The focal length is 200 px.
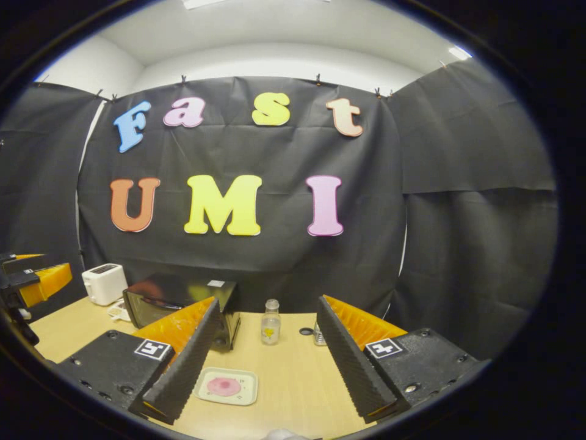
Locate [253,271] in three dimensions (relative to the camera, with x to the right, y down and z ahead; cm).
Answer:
(-18.0, 27.0, 86.3)

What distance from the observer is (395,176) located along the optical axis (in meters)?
0.959

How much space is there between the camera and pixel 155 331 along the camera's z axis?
0.069 metres

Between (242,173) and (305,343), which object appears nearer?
(305,343)

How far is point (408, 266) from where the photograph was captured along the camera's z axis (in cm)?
88.7

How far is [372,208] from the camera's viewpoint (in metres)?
0.932

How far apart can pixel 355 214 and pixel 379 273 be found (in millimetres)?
383

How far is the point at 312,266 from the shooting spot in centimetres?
89.4

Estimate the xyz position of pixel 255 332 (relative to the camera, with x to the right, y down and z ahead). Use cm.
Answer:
(-12.2, 46.4, 59.7)

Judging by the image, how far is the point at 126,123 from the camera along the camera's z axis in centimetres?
60.8

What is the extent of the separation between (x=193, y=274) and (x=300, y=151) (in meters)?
0.836

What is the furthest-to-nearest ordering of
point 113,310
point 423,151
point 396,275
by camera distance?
point 396,275 > point 423,151 > point 113,310

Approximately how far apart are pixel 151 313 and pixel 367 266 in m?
0.962

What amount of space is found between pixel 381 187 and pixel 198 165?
923mm

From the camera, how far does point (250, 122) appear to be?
2.836 feet

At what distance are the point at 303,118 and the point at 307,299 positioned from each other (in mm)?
1036

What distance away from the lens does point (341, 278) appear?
910 millimetres

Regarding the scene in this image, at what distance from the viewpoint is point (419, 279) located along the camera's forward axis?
0.785 metres

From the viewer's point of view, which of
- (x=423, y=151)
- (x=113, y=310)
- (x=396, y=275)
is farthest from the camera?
(x=396, y=275)

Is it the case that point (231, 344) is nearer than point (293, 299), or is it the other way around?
point (231, 344)

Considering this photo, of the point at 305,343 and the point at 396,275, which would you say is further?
the point at 396,275

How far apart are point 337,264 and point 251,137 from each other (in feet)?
2.650

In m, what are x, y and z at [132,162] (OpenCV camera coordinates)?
(-0.751, -0.324, 0.661)
